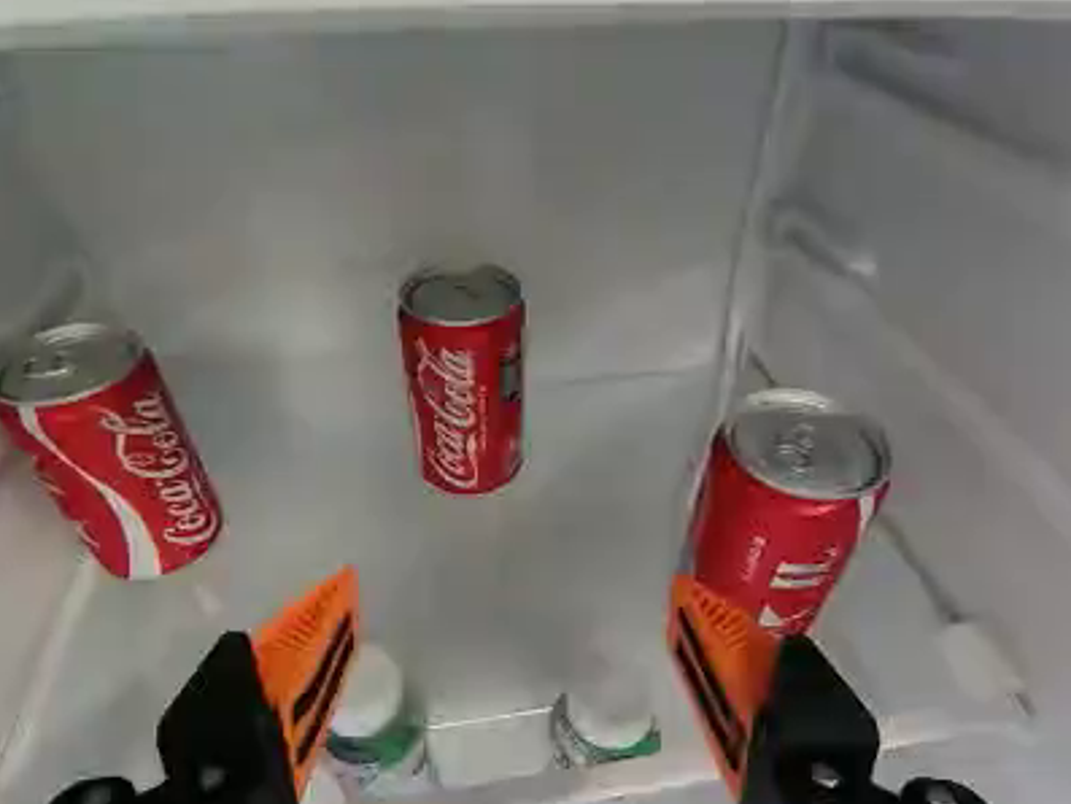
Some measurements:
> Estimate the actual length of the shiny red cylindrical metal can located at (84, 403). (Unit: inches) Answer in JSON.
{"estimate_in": 4.4}
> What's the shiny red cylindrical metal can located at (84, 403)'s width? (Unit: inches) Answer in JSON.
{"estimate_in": 2.2}
